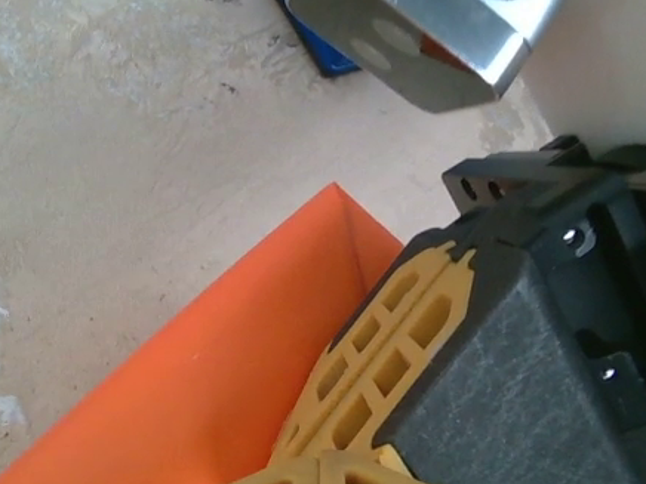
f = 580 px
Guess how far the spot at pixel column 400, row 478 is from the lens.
3.1 in.
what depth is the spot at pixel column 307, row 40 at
15.5 in.
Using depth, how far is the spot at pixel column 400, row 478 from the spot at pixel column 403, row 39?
2.9 in.
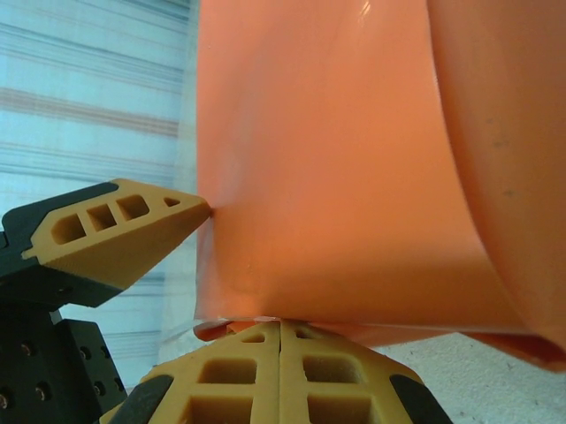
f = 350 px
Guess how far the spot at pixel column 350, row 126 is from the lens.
2.6 in.
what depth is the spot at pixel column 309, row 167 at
3.1 in.
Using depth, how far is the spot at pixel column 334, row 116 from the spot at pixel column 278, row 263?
1.5 in.
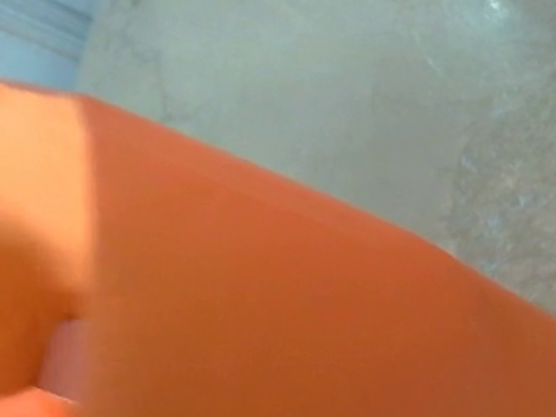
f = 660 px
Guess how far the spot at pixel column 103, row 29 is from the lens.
26.1 in.
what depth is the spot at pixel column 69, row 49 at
28.3 in.
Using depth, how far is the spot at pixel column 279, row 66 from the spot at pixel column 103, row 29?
12.1 in.
